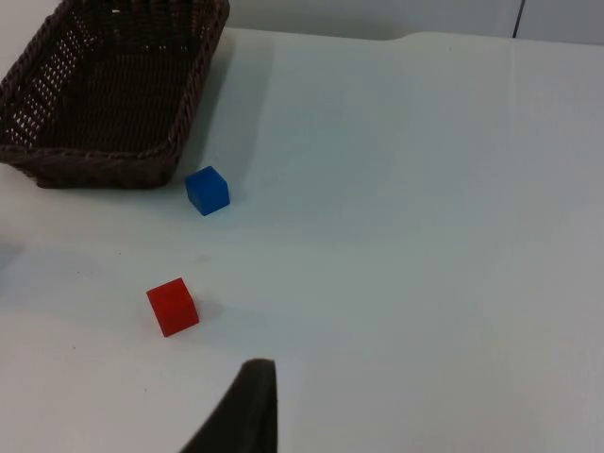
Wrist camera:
What's the actual width across the block at column 171, row 299?
2.8 centimeters
what's the real distance the block at column 171, row 299 to the small blue cube at column 206, row 186
12.2 centimeters
Need depth of the block at column 171, row 299 from the camera.
44.0 centimeters
